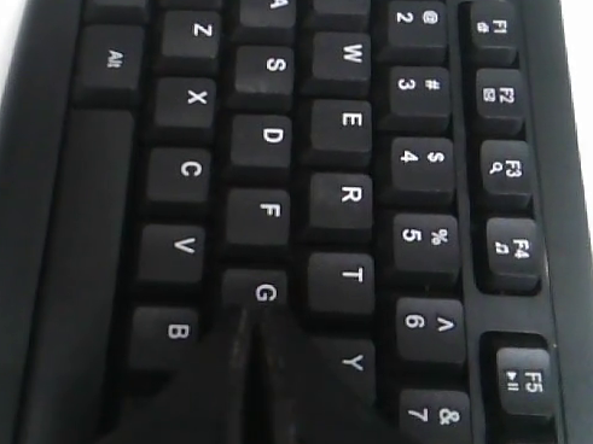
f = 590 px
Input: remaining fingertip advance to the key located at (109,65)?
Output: Roughly 5.2 cm.
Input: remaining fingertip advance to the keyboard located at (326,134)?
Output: Roughly 3.8 cm.
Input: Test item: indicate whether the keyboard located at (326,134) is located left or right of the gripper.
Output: Right.
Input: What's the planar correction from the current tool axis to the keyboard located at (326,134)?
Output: 1.8 cm to the right, then 4.2 cm up.
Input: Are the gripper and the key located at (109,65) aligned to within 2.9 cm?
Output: No.
